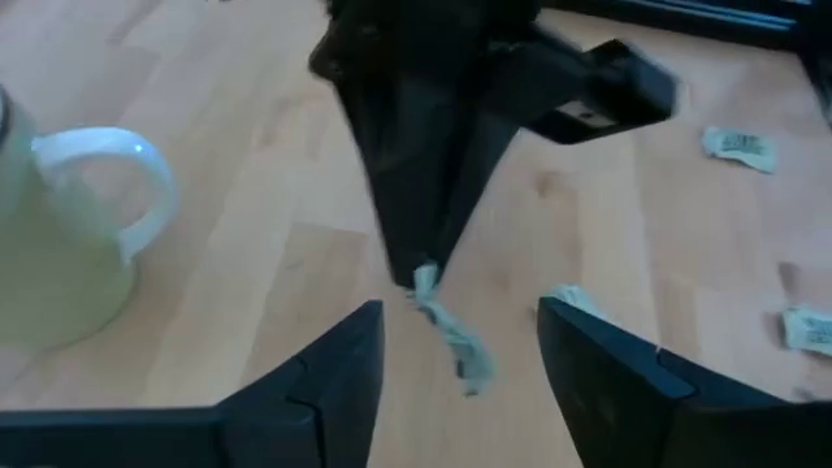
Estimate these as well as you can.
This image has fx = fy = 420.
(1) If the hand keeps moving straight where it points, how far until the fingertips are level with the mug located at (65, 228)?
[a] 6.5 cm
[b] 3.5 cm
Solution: [a]
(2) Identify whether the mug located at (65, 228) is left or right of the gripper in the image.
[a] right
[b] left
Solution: [b]
